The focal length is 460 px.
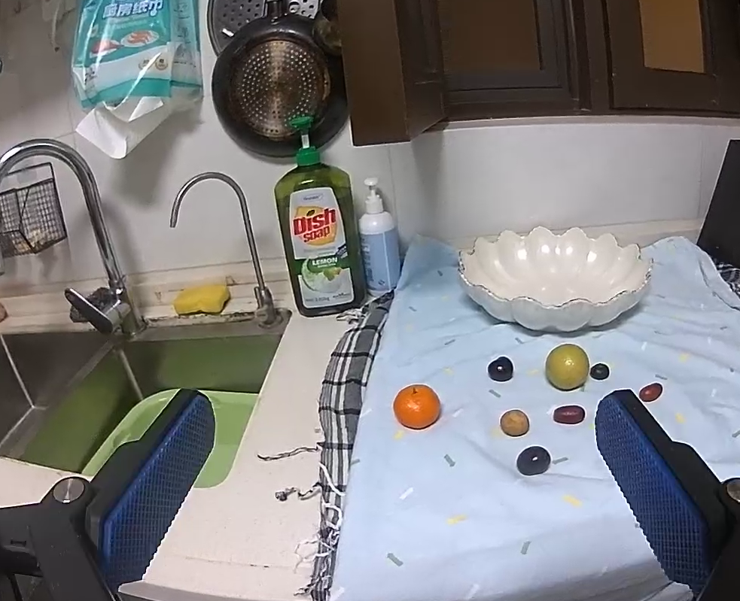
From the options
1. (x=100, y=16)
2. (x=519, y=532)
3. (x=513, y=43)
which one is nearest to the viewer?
(x=519, y=532)

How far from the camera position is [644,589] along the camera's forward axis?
0.266 m

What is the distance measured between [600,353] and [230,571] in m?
0.458

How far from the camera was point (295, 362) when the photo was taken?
1.954 ft

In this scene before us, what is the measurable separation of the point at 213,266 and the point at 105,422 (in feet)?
1.135

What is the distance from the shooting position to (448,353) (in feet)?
1.833

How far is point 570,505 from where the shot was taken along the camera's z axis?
0.321 meters

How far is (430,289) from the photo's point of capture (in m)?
0.732

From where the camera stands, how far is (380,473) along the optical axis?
395mm

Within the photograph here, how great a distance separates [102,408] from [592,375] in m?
0.744

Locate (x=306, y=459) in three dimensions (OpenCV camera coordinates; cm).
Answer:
(-6.3, 15.5, 42.8)

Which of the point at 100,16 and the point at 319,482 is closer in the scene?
the point at 319,482

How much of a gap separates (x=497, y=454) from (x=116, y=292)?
2.189 feet

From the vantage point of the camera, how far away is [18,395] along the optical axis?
0.857 metres

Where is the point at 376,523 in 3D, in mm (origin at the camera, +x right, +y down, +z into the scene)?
(2, 181, 345)

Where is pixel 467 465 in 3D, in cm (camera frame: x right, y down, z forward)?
(8.5, 14.9, 38.8)

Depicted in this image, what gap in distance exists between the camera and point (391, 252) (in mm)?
711

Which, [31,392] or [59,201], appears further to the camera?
[31,392]

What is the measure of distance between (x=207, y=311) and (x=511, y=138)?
1.929ft

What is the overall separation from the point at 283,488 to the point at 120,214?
63.5 cm

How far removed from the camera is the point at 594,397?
1.444 ft

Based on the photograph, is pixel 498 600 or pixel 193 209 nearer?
pixel 498 600

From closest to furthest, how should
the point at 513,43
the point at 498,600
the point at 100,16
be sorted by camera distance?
the point at 498,600 → the point at 100,16 → the point at 513,43
